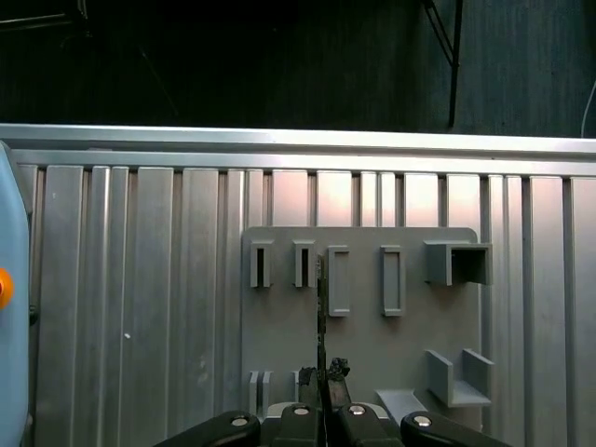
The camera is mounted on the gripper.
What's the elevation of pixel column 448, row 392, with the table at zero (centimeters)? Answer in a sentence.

It's 4.4 centimetres up.

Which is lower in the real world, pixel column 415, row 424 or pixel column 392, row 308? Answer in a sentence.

It's pixel column 392, row 308.

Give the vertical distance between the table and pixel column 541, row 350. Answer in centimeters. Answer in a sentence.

Its height is 0.0 centimetres.

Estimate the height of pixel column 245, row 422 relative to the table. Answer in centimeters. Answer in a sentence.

Its height is 22.4 centimetres.

